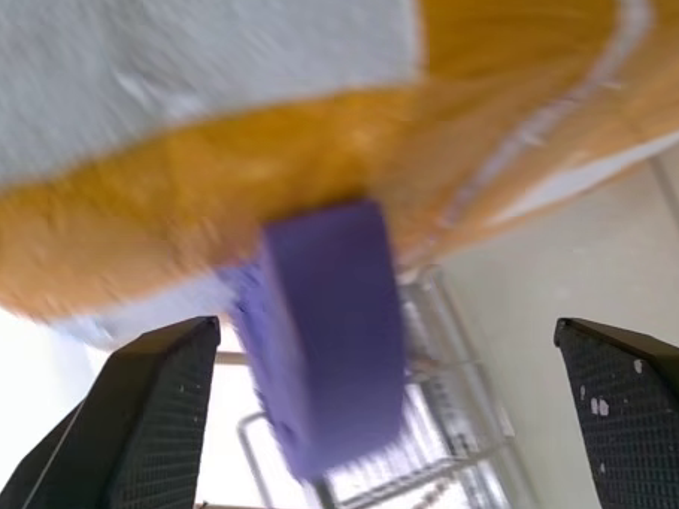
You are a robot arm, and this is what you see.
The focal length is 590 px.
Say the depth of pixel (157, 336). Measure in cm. 8 cm
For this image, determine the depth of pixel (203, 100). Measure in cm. 7 cm
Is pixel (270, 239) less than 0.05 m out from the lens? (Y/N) N
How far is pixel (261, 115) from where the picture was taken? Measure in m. 0.07 m
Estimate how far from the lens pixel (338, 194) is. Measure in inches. 4 in
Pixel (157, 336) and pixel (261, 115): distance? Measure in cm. 4 cm
